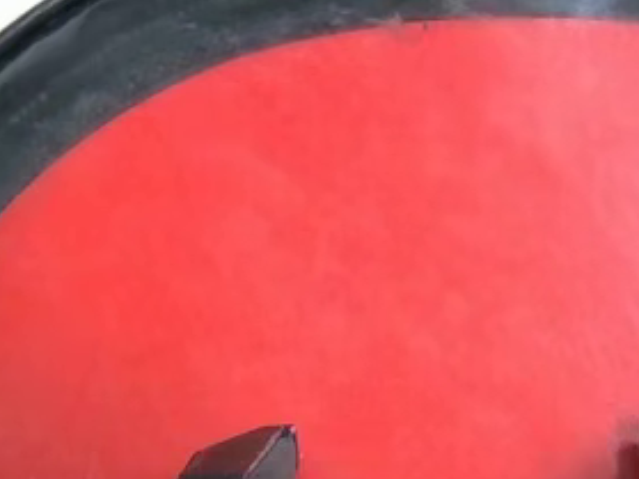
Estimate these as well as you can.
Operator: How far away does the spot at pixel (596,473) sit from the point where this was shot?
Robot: About 0.105 m from the camera.
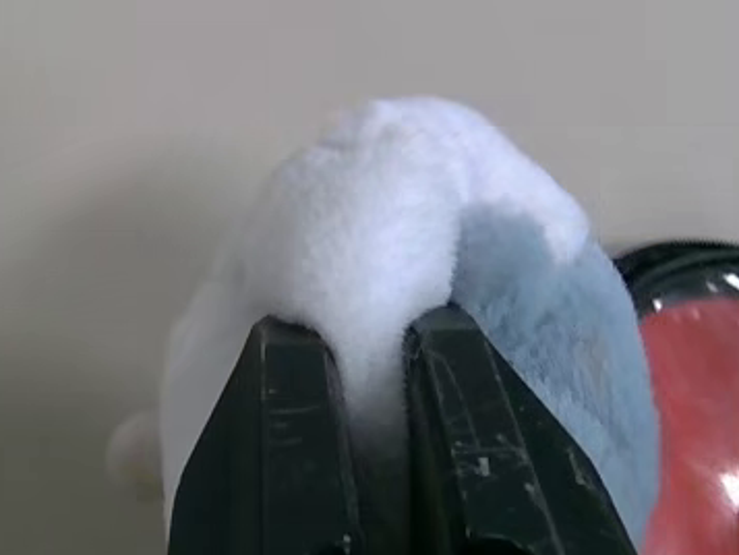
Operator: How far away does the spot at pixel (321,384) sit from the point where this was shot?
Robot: About 0.074 m from the camera.
